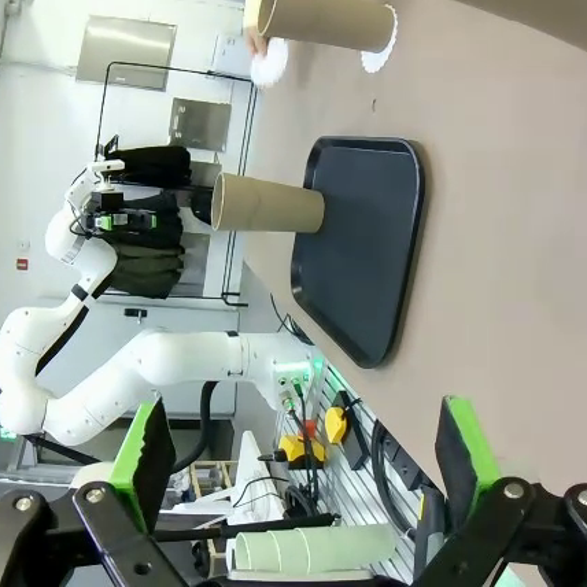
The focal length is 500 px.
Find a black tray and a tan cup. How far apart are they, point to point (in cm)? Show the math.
Black tray: at (349, 270), depth ~ 65.0 cm
Tan cup: at (248, 203), depth ~ 68.4 cm
Difference across the image ~ 16.4 cm
Depth difference = 68.4 - 65.0 = 3.4 cm
Total distance = sqrt(difference across the image**2 + depth difference**2) = sqrt(16.4**2 + 3.4**2) = 16.7 cm
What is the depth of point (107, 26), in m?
3.701
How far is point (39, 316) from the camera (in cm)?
100.9
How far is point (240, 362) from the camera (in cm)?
104.9
